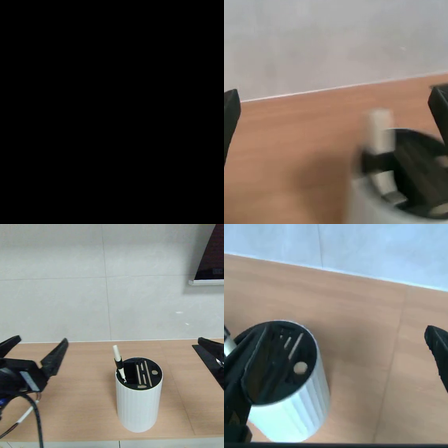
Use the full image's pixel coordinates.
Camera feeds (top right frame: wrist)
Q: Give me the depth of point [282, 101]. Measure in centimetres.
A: 76.5 centimetres
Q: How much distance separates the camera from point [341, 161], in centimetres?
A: 59.6 centimetres
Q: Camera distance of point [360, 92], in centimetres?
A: 83.9 centimetres
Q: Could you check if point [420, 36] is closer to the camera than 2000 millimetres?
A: yes
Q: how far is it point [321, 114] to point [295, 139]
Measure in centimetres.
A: 12.7 centimetres
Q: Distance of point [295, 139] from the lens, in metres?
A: 0.642 metres
